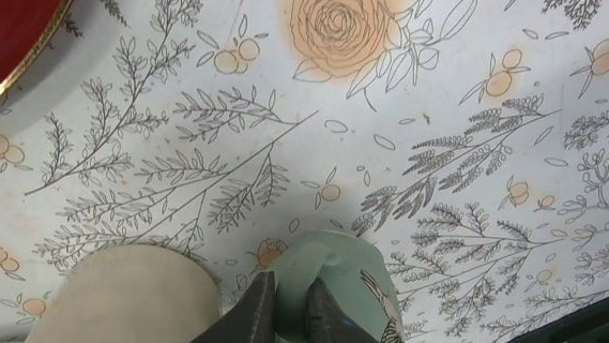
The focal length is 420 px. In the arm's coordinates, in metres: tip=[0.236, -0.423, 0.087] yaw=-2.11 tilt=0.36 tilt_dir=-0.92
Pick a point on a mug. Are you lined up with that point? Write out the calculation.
Mug: at (350, 266)
Spot straight below the gripper: (291, 284)
Gap right in the picture ≈ 0.024 m
Gap up in the picture ≈ -0.002 m
Picture right, in the arm's axes = (cos(yaw), sin(yaw)) = (cos(-2.11), sin(-2.11)) = (-0.513, -0.858)
Picture up, in the arm's axes = (-sin(yaw), cos(yaw)) = (0.858, -0.513)
Move = gap right × picture right + gap up × picture up = 0.024 × (-0.513, -0.858) + (-0.002) × (0.858, -0.513) = (-0.014, -0.020) m
Target = tip + move = (0.236, -0.423) + (-0.014, -0.020) = (0.222, -0.443) m
Length of the move = √((-0.014)² + (-0.020)²) = 0.024 m
Lined up (within 0.02 m)? 0.024 ≥ 0.02, so no
